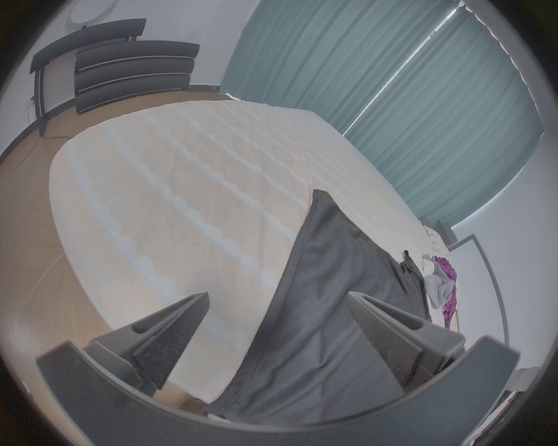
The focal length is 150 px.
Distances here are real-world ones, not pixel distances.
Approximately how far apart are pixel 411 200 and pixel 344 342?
5.986 ft

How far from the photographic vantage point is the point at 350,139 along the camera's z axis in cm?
127.7

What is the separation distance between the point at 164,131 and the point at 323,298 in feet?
1.237

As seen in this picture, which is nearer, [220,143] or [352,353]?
[352,353]

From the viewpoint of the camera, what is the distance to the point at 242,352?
0.117 metres

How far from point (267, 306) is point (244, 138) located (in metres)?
0.330

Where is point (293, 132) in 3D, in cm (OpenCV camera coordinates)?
(5.1, -32.2, 48.5)

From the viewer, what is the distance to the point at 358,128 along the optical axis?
3.888ft

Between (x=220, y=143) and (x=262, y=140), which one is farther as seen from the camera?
(x=262, y=140)

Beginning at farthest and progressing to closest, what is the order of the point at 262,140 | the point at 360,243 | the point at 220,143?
the point at 262,140 → the point at 360,243 → the point at 220,143

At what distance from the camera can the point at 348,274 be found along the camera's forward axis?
235 millimetres

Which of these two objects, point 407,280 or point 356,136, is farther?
point 356,136

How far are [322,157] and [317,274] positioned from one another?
419 millimetres

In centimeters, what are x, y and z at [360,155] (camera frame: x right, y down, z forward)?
(61.9, -51.4, 100.5)

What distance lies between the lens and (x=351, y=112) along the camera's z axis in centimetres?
112.8

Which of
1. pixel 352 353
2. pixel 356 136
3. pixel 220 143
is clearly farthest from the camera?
pixel 356 136

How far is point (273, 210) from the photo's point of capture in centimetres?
23.4

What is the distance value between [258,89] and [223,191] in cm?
187.0

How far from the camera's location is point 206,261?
0.482 ft

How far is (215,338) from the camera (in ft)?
0.373

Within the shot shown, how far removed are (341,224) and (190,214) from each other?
26.7 cm

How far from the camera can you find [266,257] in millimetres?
187

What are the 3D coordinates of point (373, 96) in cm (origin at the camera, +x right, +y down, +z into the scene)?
(84.7, -112.8, 95.0)
